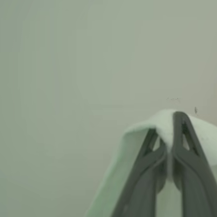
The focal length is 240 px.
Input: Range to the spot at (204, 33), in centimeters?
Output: Approximately 33.4 centimeters.
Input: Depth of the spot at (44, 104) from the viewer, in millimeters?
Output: Estimated at 355 millimeters.
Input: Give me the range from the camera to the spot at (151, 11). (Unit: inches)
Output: 12.9 inches.
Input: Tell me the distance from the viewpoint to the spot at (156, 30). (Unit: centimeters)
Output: 33.3 centimeters, roughly.
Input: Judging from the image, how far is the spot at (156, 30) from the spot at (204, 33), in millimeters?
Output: They're about 74 millimeters apart.
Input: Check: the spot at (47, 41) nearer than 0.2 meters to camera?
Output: no
